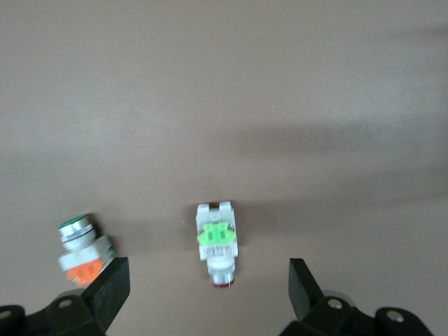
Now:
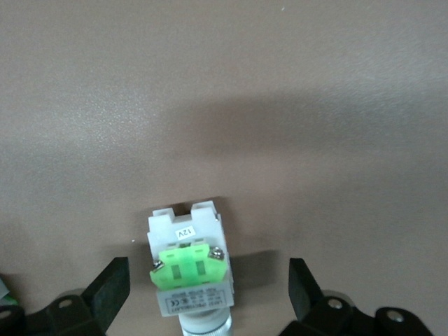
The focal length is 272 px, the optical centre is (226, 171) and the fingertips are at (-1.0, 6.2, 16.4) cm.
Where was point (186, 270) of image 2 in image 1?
[215, 235]
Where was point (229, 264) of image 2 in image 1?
[236, 235]
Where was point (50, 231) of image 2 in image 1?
[136, 213]
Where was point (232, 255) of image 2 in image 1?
[238, 232]
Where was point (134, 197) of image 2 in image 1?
[187, 197]
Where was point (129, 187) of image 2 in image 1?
[183, 189]
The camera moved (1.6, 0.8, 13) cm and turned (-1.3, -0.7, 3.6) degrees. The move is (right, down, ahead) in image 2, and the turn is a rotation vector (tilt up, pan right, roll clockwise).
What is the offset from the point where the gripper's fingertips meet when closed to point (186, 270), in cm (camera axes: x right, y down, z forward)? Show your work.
Match in image 1: (215, 235)
Lens distortion: small
Without the rotation = (215, 235) rotated by (1.3, 0.7, -3.6) degrees = (222, 229)
Disparity in y = 229 − 270 = -41 px
Pixels from centre = 229 − 171 = 58 px
Depth = (focal length × move down − pixels from centre × move ahead) / disparity = (272 × 0.8 − 58 × 13) / (-41) = (217.6 − 754) / (-41) = -536.4 / (-41) = 13.1 cm
Right of the camera = (x − centre x) × depth / focal length = (186 − 226) × 13.1 / 272 = -1.9 cm
Down from the camera = (y − centre y) × depth / focal length = (270 − 171) × 13.1 / 272 = 4.8 cm
From the fingertips = (right, down, depth) − fingertips = (-1.9, 4.8, 13.1) − (-1.0, 6.2, 16.4) = (-0.9, -1.4, -3.3) cm
Between the fingers? maybe
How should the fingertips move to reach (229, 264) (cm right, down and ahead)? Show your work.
Match in image 1: (236, 235)
Lens distortion: small
Without the rotation = (236, 235) rotated by (1.3, 0.7, -3.6) degrees = (243, 228)
Disparity in y = 228 − 264 = -36 px
Pixels from centre = 228 − 171 = 57 px
Depth = (focal length × move down − pixels from centre × move ahead) / disparity = (272 × 0.8 − 57 × 13) / (-36) = (217.6 − 741) / (-36) = -523.4 / (-36) = 14.5 cm
Right of the camera = (x − centre x) × depth / focal length = (229 − 226) × 14.5 / 272 = 0.2 cm
Down from the camera = (y − centre y) × depth / focal length = (264 − 171) × 14.5 / 272 = 5.0 cm
From the fingertips = (right, down, depth) − fingertips = (0.2, 5.0, 14.5) − (-1.0, 6.2, 16.4) = (1.2, -1.2, -1.9) cm
Between the fingers? maybe
